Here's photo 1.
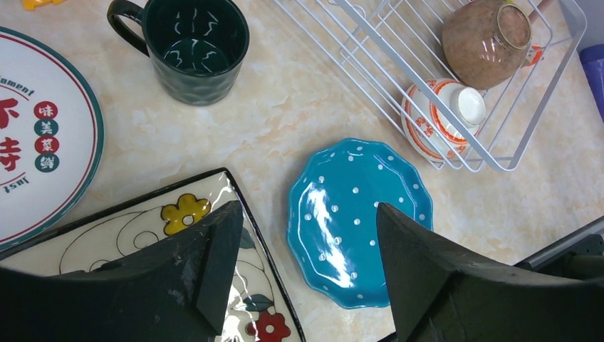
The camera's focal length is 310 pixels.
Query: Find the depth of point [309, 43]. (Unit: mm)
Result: 401mm
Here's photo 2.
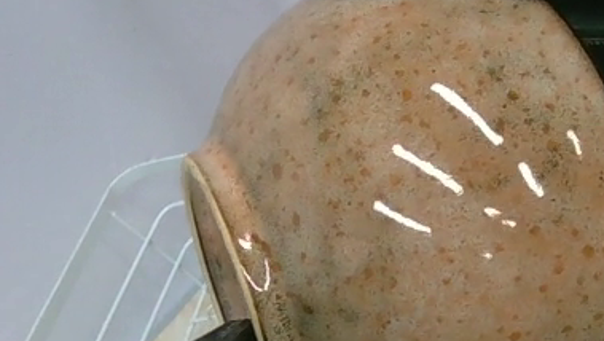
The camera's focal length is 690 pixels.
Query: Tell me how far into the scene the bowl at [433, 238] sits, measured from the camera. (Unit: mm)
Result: 112mm
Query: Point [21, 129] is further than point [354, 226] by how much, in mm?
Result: 389mm
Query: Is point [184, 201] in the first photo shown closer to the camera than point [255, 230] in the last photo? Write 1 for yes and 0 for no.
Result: 0
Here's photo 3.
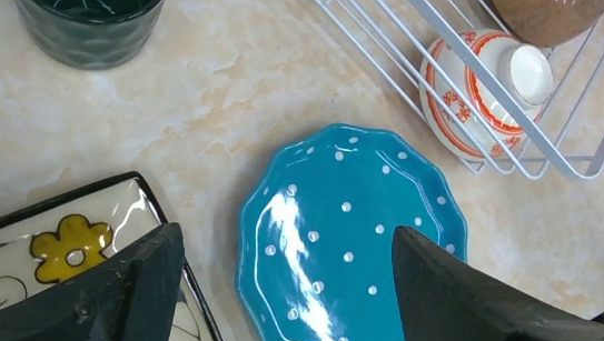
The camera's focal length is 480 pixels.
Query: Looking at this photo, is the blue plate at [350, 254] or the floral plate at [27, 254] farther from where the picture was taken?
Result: the blue plate
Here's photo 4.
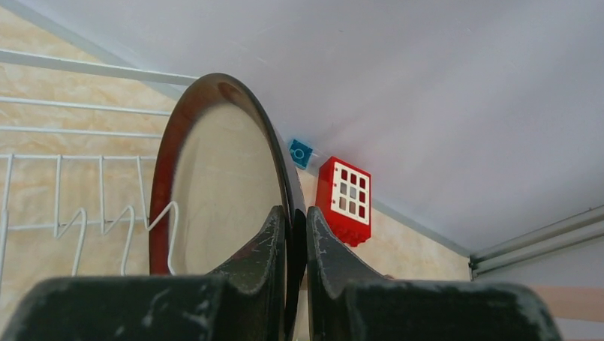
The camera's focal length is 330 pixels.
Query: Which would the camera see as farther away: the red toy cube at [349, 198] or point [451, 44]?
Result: the red toy cube at [349, 198]
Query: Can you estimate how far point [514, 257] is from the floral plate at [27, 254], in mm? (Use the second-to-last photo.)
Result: 398mm
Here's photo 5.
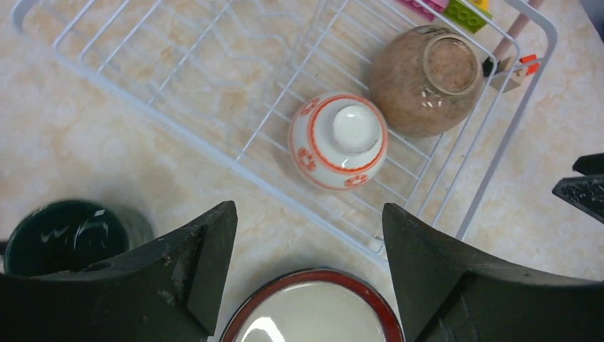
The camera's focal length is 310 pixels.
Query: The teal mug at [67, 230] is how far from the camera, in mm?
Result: 287mm
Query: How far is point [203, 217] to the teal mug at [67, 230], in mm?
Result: 252mm
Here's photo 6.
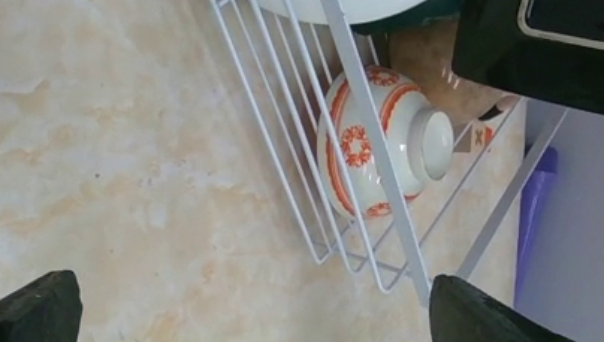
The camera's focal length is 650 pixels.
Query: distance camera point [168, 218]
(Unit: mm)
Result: 374mm
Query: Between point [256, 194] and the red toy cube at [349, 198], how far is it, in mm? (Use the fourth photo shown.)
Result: 224mm
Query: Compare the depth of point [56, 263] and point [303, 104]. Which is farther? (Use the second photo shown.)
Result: point [56, 263]
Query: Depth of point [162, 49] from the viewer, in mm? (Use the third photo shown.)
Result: 341mm
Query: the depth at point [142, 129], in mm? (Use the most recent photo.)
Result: 358mm
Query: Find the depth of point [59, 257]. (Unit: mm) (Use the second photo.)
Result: 534mm
